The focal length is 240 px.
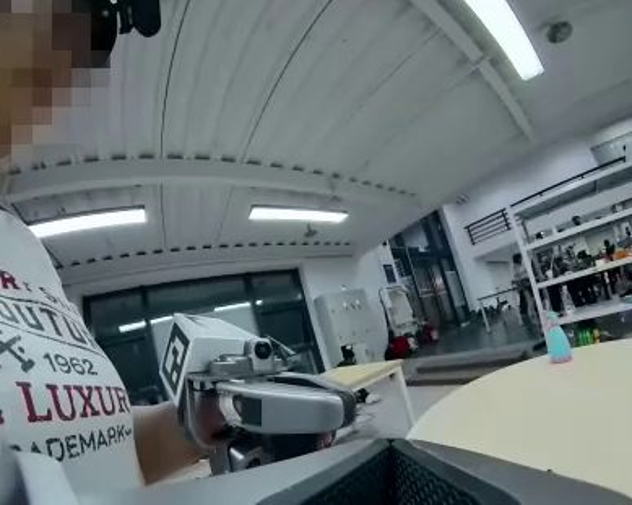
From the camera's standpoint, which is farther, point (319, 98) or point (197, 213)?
point (197, 213)

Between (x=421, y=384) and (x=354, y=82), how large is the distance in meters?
3.681

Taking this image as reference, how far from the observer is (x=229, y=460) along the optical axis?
6.10 inches

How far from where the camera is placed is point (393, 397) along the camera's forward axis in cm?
283.0

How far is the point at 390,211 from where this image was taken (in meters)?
3.890

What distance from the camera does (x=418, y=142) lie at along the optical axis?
8.198 feet

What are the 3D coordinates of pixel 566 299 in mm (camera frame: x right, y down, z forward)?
(2643, 373, 1721)

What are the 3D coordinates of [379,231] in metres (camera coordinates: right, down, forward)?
(1.073, -0.389, 4.221)

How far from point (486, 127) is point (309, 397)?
3.179 metres

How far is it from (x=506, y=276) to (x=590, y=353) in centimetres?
522.8

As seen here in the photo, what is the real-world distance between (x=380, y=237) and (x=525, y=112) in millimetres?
2836

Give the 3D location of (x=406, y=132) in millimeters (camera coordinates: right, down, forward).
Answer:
(848, -1263, 2356)

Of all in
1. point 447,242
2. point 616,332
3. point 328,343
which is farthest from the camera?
point 447,242

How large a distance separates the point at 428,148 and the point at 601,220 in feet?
6.482

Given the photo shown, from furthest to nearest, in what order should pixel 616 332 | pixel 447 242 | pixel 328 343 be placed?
pixel 447 242
pixel 328 343
pixel 616 332

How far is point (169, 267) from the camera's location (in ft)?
12.410

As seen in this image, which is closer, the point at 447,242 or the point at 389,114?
the point at 389,114

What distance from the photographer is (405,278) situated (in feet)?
15.293

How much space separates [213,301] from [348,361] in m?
2.399

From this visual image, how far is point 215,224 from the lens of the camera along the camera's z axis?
3317mm

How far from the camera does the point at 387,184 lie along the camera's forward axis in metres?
3.247

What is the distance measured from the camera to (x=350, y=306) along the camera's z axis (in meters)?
4.081

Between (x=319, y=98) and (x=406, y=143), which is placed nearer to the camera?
(x=319, y=98)
